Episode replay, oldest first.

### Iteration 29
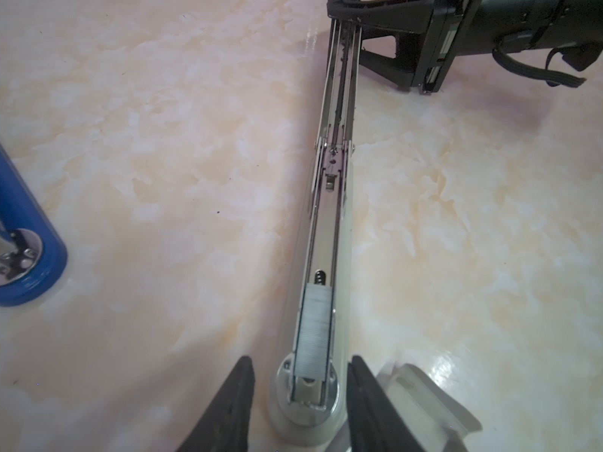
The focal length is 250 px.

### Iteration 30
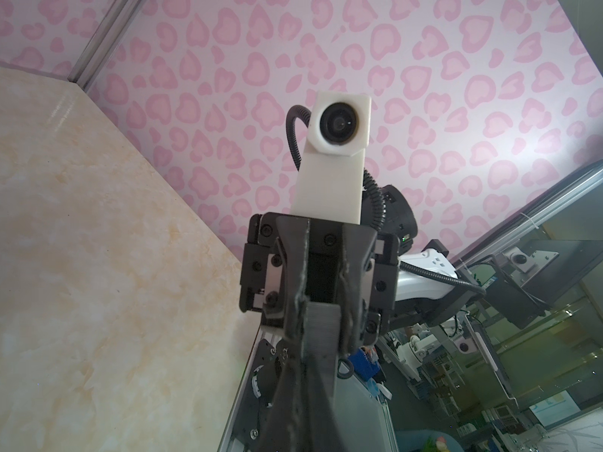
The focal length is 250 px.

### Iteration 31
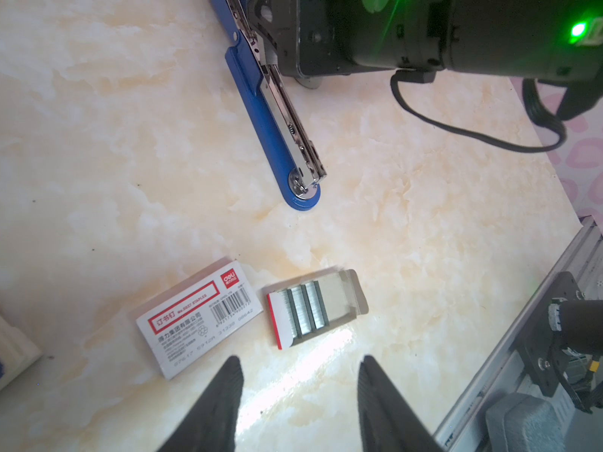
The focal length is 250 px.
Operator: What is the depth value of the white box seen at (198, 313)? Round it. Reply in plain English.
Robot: That's 0.16 m.
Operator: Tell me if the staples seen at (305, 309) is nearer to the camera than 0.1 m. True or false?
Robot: False
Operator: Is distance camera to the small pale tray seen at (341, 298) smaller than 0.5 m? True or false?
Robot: True
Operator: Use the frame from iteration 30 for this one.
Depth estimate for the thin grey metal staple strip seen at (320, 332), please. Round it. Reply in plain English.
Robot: The depth is 0.09 m.
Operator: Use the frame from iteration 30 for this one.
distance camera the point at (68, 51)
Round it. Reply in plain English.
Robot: Depth: 0.58 m.
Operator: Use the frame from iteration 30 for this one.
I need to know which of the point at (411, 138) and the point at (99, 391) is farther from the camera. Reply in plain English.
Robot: The point at (411, 138) is farther.
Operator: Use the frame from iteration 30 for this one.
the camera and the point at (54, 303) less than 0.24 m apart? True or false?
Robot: False
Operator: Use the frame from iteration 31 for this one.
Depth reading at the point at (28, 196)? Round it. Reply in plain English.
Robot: It's roughly 0.15 m from the lens.
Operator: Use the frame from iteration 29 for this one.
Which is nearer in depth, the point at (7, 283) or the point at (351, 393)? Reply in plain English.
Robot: It looks like the point at (351, 393) is nearer.
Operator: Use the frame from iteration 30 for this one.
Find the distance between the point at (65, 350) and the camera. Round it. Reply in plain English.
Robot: Approximately 0.30 m.
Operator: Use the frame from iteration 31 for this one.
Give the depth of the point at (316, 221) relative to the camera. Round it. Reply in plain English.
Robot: The camera is 0.23 m from the point at (316, 221).
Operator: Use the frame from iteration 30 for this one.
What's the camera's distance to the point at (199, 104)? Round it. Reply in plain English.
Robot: The depth is 0.66 m.
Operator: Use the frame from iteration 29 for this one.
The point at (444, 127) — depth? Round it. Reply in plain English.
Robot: About 0.23 m.
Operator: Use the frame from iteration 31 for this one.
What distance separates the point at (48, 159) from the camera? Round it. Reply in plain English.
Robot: The camera is 0.16 m from the point at (48, 159).
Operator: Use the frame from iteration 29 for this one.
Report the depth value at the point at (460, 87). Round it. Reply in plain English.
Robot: It's 0.27 m away.
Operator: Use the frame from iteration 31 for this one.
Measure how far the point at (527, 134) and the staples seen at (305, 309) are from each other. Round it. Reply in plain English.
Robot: My estimate is 0.56 m.
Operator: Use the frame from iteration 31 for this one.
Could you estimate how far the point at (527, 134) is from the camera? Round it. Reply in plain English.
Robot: Roughly 0.48 m from the viewpoint.
